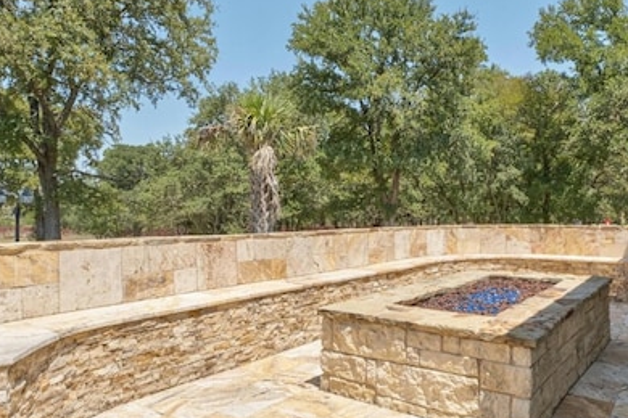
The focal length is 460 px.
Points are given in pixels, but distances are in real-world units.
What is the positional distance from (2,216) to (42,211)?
570 cm

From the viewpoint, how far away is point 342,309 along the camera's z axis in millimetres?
3262

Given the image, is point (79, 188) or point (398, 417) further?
point (79, 188)

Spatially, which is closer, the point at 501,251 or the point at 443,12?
the point at 501,251

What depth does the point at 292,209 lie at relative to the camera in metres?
18.0

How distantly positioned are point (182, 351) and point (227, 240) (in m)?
1.33

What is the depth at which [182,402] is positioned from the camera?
3.30 meters

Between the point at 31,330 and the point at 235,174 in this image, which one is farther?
the point at 235,174

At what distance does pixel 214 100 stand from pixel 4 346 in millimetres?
20543

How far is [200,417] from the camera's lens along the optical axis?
119 inches

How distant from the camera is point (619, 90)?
10273 millimetres

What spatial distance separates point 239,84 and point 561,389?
22.7 m

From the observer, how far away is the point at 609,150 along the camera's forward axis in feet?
34.5

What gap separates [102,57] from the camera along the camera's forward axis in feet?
37.3

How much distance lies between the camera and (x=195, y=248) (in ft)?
14.9

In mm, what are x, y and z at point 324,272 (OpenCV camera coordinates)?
(162, 822, 5842)

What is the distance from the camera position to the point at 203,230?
21.3m

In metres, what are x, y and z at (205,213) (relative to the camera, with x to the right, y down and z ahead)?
(-4.32, 0.24, 19.91)

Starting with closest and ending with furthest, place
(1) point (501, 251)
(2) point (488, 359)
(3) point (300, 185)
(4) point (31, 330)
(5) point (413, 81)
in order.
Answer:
(2) point (488, 359) → (4) point (31, 330) → (1) point (501, 251) → (5) point (413, 81) → (3) point (300, 185)

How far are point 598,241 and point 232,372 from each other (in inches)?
243

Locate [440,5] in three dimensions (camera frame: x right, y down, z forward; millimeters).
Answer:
(3737, -5889, 13320)

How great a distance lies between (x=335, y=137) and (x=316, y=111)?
929 millimetres

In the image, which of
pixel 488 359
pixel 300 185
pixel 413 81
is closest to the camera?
pixel 488 359
